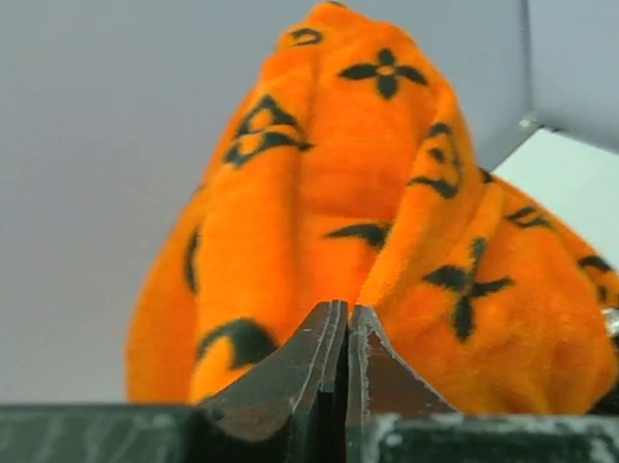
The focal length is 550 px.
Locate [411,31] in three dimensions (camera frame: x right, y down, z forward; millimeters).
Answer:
(149, -292, 794)

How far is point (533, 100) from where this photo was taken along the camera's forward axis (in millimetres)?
1048

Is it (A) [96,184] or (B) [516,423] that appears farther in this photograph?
(A) [96,184]

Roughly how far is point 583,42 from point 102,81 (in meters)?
0.752

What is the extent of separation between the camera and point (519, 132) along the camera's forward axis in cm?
107.2

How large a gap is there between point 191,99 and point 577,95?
70.4cm

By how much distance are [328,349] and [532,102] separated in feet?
3.540

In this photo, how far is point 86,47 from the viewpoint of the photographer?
21.49 inches

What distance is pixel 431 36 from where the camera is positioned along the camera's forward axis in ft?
2.707

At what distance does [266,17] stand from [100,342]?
435 millimetres

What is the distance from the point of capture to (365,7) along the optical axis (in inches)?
28.70

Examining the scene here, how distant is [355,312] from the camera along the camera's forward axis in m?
0.133

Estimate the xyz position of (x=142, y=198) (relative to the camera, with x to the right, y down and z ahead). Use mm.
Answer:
(-188, -37, 643)

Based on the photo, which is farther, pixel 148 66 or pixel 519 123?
pixel 519 123

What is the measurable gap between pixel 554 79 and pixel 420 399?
1042 millimetres

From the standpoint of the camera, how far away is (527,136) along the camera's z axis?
1.067m

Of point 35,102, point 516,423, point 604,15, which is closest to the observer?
point 516,423

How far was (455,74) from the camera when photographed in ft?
2.926

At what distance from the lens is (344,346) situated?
112mm

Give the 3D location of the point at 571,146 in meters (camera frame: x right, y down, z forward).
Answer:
(0.497, -0.162, 0.993)

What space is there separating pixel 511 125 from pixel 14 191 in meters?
0.869

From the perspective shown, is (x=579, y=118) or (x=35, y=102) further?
(x=579, y=118)

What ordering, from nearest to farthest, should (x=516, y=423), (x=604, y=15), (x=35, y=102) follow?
(x=516, y=423), (x=35, y=102), (x=604, y=15)
